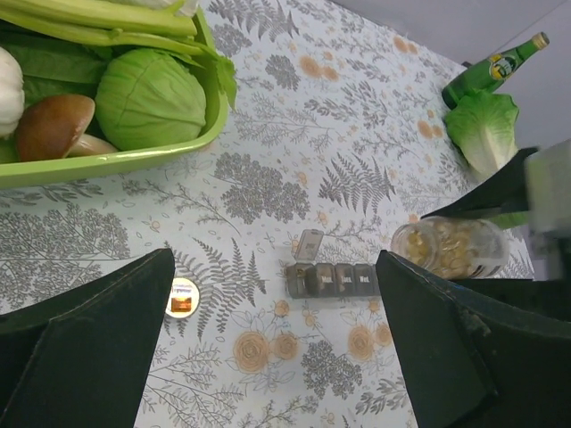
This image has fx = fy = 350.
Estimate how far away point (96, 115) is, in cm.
29.8
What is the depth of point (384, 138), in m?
0.58
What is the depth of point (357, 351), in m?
0.42
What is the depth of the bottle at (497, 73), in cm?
65.2
